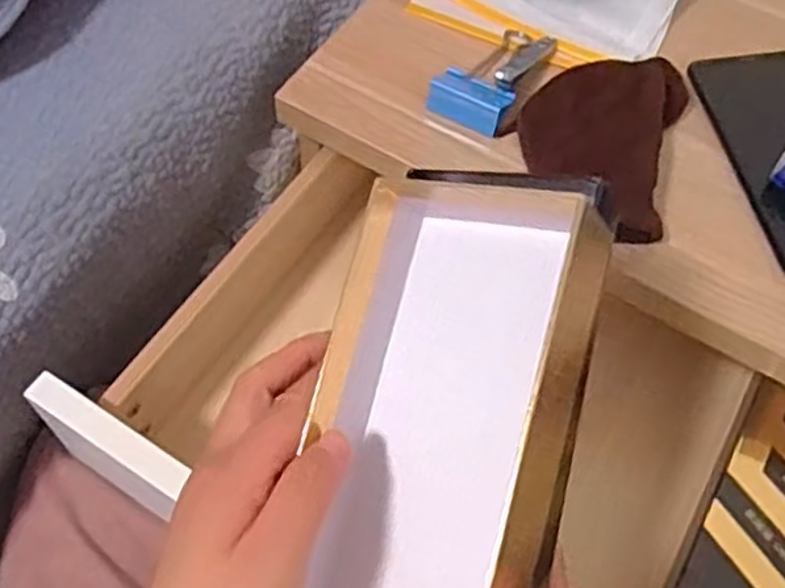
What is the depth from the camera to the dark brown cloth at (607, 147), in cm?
51.5
